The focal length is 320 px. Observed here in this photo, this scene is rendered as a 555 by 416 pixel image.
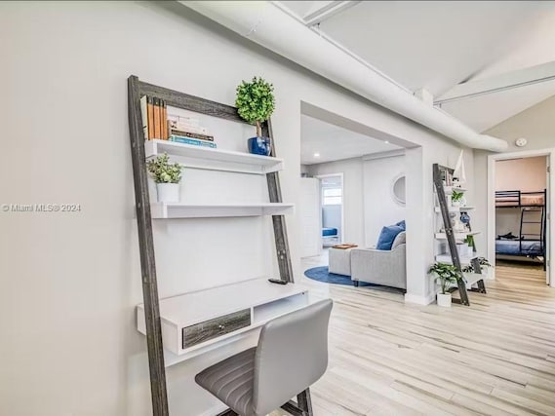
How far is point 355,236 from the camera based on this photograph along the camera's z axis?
797cm

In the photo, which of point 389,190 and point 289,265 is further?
point 389,190

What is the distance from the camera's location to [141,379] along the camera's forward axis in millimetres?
1550

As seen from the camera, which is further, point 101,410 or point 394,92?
point 394,92

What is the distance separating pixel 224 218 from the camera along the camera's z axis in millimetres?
1939

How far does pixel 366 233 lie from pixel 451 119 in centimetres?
420

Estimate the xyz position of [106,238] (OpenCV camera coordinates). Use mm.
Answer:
(-787, 139, 1447)

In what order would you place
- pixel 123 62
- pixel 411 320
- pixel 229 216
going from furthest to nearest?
1. pixel 411 320
2. pixel 229 216
3. pixel 123 62

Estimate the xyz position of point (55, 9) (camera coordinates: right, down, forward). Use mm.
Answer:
(-927, -829, 1301)

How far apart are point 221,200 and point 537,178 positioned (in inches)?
334

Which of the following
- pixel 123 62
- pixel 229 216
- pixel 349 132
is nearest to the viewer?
pixel 123 62

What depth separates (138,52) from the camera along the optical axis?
1557 mm

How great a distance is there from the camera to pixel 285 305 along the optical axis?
1858 millimetres

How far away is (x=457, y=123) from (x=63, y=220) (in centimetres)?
430

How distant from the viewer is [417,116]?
10.4 feet

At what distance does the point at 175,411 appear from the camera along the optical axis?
1702 millimetres

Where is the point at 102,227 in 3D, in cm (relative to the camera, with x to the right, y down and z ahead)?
(-80, 9, 144)

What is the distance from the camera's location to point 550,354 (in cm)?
280

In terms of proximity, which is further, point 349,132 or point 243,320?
point 349,132

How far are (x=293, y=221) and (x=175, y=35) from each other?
1.38 m

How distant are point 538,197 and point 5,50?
364 inches

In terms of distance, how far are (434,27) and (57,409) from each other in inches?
84.2

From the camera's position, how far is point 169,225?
5.50 ft
